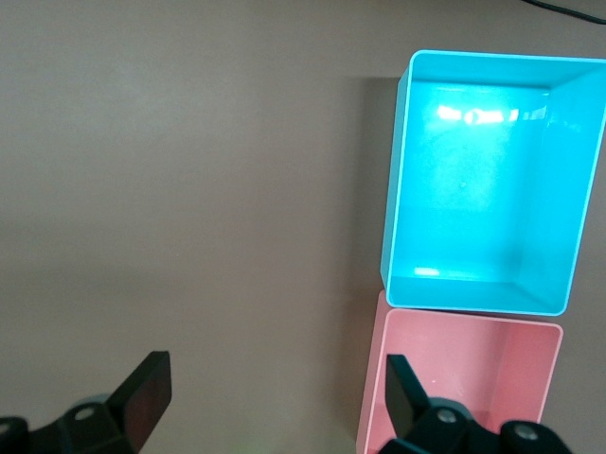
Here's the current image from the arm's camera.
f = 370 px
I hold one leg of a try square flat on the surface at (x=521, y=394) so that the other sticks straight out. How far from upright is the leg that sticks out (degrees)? 86
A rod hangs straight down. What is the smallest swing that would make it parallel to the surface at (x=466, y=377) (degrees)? 90
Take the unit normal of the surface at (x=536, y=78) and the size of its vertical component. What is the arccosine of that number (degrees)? 81
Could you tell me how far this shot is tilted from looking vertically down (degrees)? 11
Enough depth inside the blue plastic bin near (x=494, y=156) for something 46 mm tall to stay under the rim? yep
